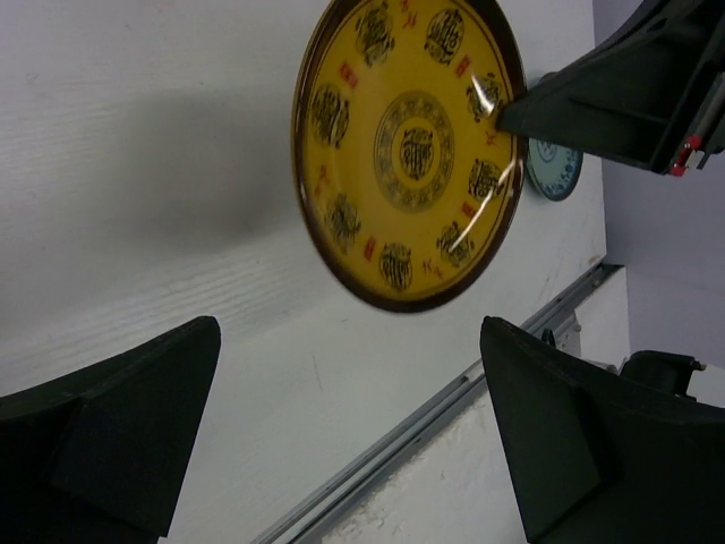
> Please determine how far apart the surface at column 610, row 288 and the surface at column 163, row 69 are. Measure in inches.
26.9 in
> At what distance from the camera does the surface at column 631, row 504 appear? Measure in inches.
2.7 in
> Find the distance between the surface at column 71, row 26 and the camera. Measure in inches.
8.3 in
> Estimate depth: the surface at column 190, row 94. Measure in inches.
9.9 in
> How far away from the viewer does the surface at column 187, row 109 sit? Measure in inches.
9.9 in
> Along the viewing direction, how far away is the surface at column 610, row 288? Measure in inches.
27.2 in
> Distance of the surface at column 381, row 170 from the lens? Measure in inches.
7.8 in
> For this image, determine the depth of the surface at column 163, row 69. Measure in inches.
9.5 in
